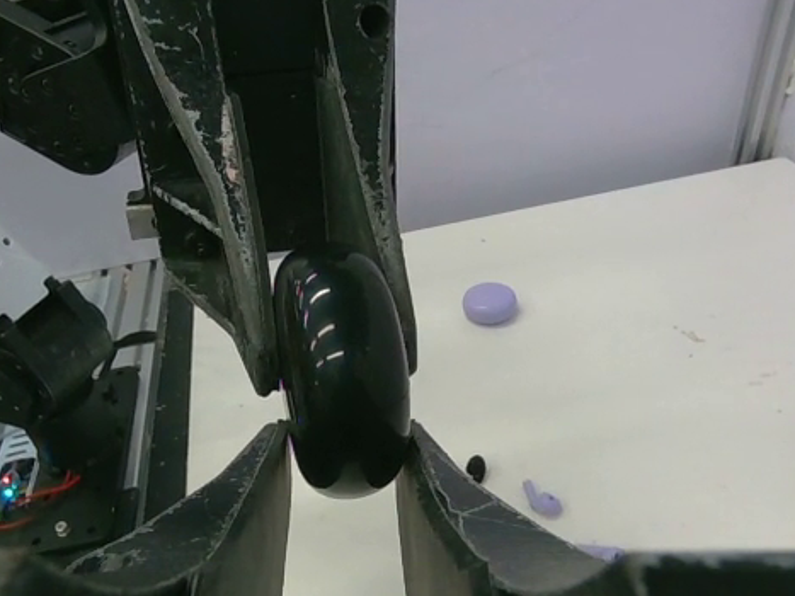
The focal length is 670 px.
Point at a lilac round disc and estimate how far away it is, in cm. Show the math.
Position in the image: (491, 305)
Endpoints: (463, 303), (516, 303)
Size in the image = 516 − 463 = 53 px
True size ≈ 4.7 cm
Depth = focal length × true size ÷ size in the image = 670 × 4.7 ÷ 53 = 59.4 cm
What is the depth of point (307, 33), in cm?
16.8
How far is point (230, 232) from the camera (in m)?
0.131
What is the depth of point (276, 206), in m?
0.187
